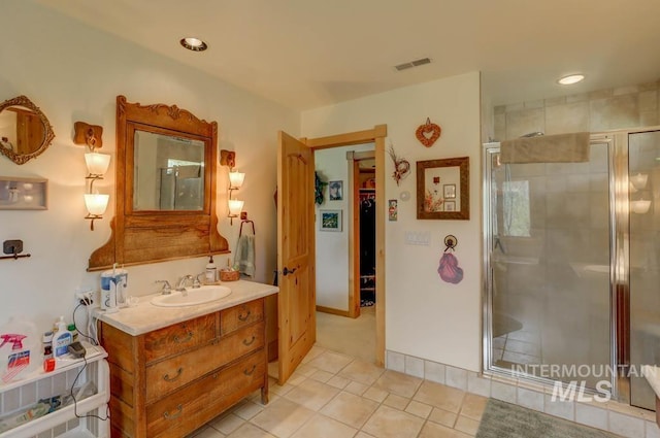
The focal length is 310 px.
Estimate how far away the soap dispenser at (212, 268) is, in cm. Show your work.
Edge pixels: (211, 255), (211, 284)
Physical size: about 22.4 cm
Size in the image = 284 - 255 = 29 px
Distance from the camera = focal length * physical size / size in the image = 310 * 22.4 / 29 = 239.4 cm
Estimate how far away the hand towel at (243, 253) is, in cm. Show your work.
Edge pixels: (244, 234), (244, 275)
Physical size: about 36.3 cm
Size in the image = 275 - 234 = 41 px
Distance from the camera = focal length * physical size / size in the image = 310 * 36.3 / 41 = 274.5 cm
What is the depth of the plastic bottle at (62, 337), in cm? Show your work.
Edge pixels: (62, 316), (62, 356)
Physical size: about 20.9 cm
Size in the image = 356 - 316 = 40 px
Distance from the camera = focal length * physical size / size in the image = 310 * 20.9 / 40 = 162.0 cm
